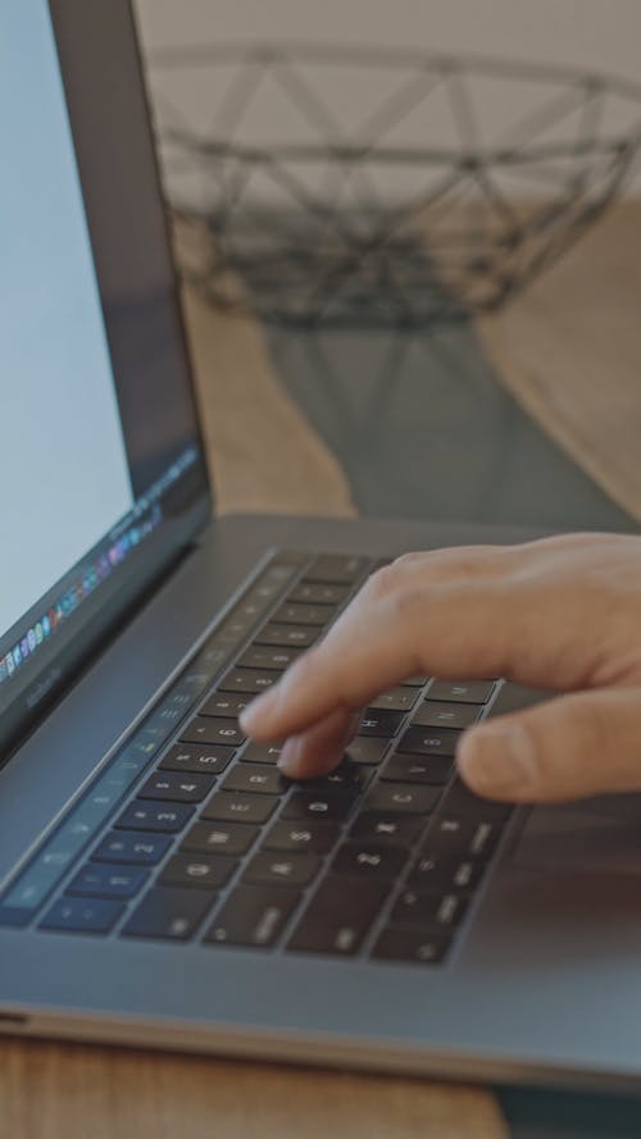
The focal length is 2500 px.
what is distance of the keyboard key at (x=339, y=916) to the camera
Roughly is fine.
590 mm
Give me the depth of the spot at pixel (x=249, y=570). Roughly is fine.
834 mm
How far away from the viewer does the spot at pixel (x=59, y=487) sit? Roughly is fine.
754 mm
